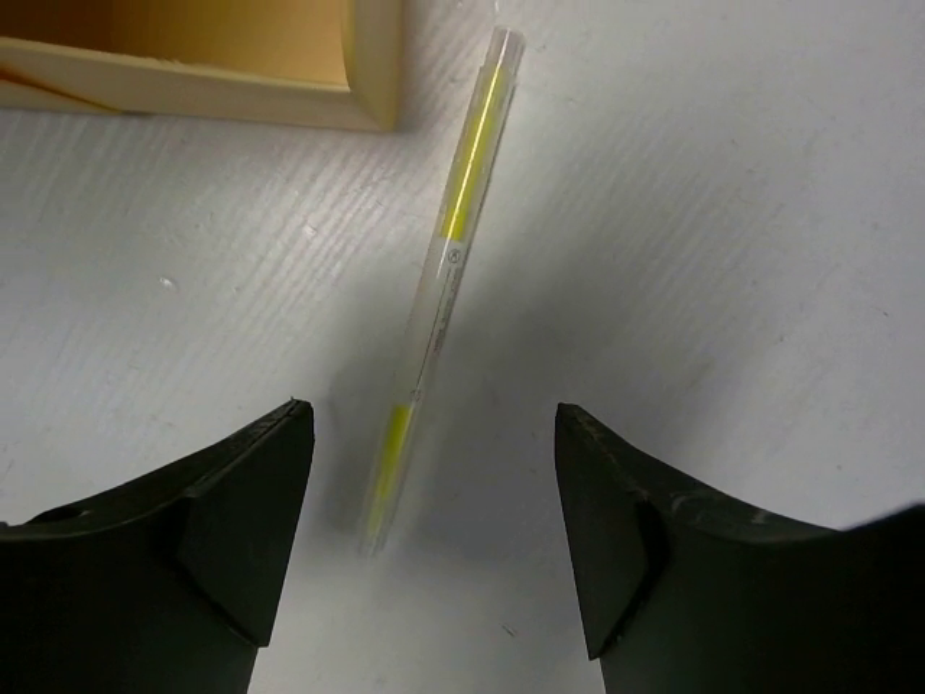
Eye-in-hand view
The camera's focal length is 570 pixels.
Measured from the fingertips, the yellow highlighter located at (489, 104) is 84 mm away.
